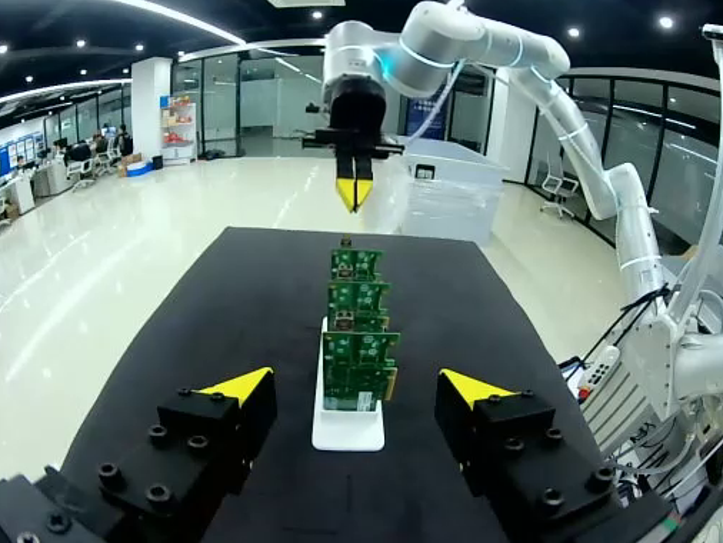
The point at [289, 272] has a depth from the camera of 59.7 centimeters.
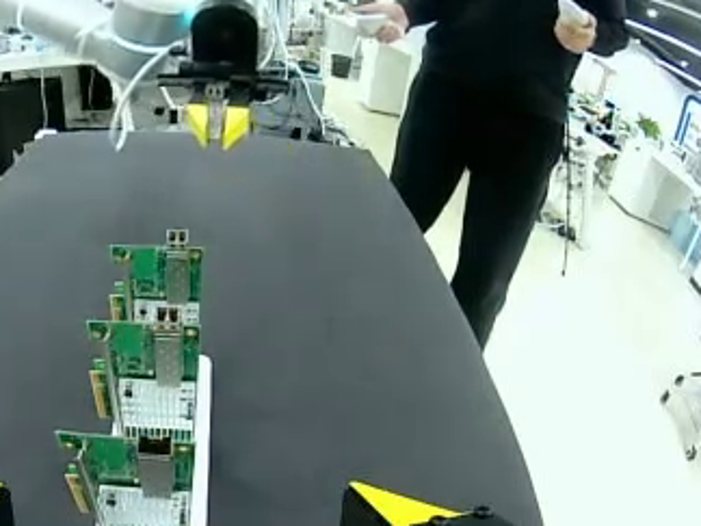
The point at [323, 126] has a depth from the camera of 273.3 centimeters.
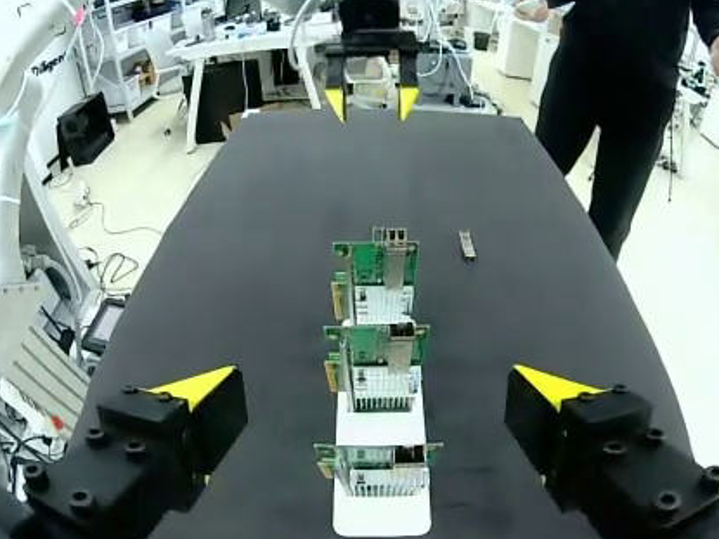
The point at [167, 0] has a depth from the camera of 301.7 centimeters.
